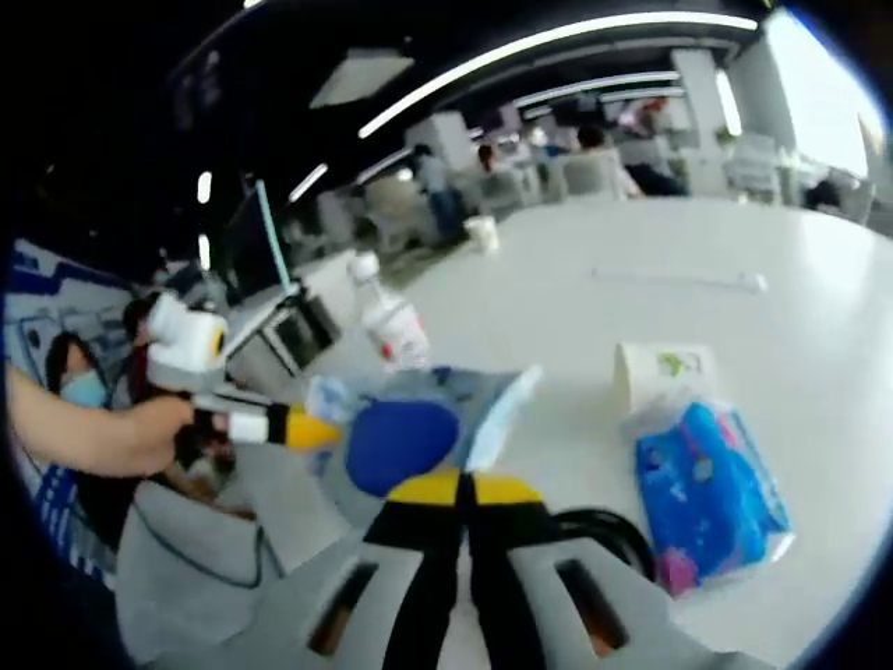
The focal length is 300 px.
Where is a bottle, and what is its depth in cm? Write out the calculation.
Location: (385, 314)
Edge pixels: (363, 329), (406, 301)
Size in the image = √((406 - 363)² + (329 - 301)²) = 51 px
Real size ≈ 5.3 cm
Depth = focal length · real size / size in the image = 300 · 5.3 / 51 = 31.2 cm
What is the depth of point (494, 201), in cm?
269.0
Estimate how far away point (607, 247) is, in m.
0.525
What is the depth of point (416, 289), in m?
0.693
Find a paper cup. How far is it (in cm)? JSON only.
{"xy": [649, 370], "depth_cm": 18.7}
